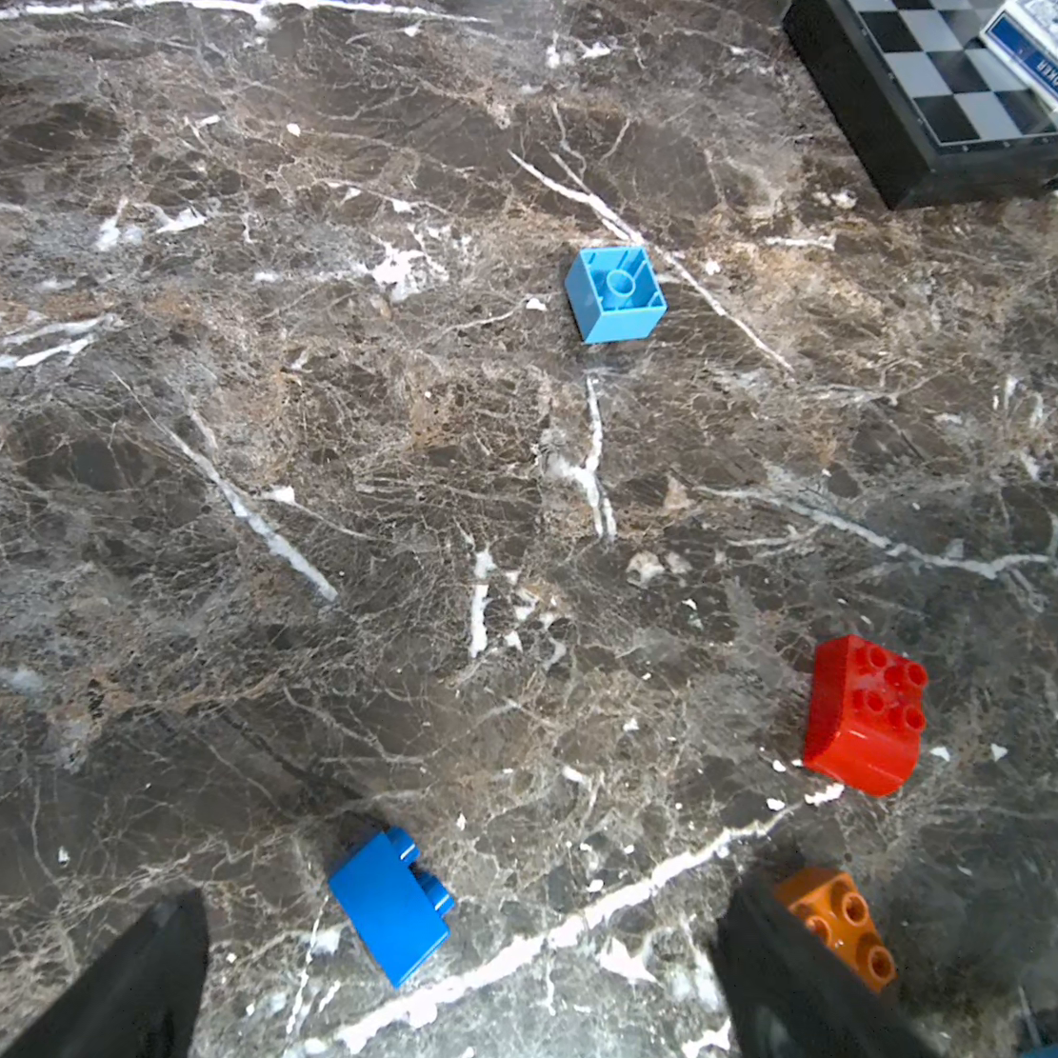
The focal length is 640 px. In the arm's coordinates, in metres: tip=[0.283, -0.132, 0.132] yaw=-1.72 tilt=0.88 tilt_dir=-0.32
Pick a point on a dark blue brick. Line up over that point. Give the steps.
Dark blue brick: at (391, 908)
Spot straight below the gripper: (388, 880)
Gap right in the image ~ 0.001 m
Gap up in the image ~ -0.007 m
Image right, in the arm's axes = (cos(yaw), sin(yaw)) = (cos(-1.72), sin(-1.72)) = (-0.149, -0.989)
Image up, in the arm's axes = (-sin(yaw), cos(yaw)) = (0.989, -0.149)
Move = gap right * image right + gap up * image up = 0.001 * (-0.149, -0.989) + (-0.007) * (0.989, -0.149) = (-0.007, 0.000) m
New position = tip + move = (0.283, -0.132) + (-0.007, 0.000) = (0.276, -0.132) m
Length of the move = sqrt((-0.007)**2 + 0.000**2) = 0.007 m
Lined up before moving (within 0.02 m)? 0.007 < 0.02, so yes
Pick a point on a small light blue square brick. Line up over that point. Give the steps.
Small light blue square brick: at (616, 292)
Spot straight below the gripper: (388, 880)
Gap right in the image ~ 0.089 m
Gap up in the image ~ 0.210 m
Image right, in the arm's axes = (cos(yaw), sin(yaw)) = (cos(-1.72), sin(-1.72)) = (-0.149, -0.989)
Image up, in the arm's axes = (-sin(yaw), cos(yaw)) = (0.989, -0.149)
Move = gap right * image right + gap up * image up = 0.089 * (-0.149, -0.989) + 0.210 * (0.989, -0.149) = (0.194, -0.119) m
New position = tip + move = (0.283, -0.132) + (0.194, -0.119) = (0.477, -0.251) m
Length of the move = sqrt(0.194**2 + (-0.119)**2) = 0.228 m
Lined up before moving (within 0.02 m)? 0.228 >= 0.02, so no
